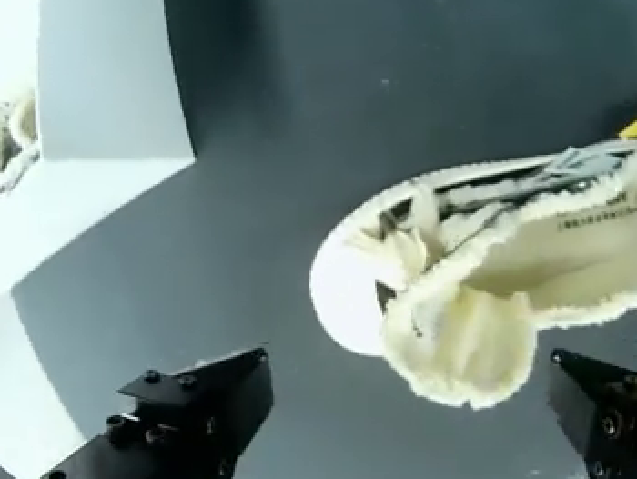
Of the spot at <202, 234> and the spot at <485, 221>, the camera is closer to the spot at <485, 221>.
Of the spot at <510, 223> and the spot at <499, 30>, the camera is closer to the spot at <510, 223>.
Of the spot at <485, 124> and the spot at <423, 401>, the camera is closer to the spot at <485, 124>.
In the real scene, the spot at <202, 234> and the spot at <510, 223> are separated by 21.1 centimetres, point to point.
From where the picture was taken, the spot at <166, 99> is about 25.2 centimetres away.
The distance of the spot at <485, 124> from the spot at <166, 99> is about 22.3 centimetres.
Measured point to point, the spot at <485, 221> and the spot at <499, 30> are 14.5 centimetres apart.
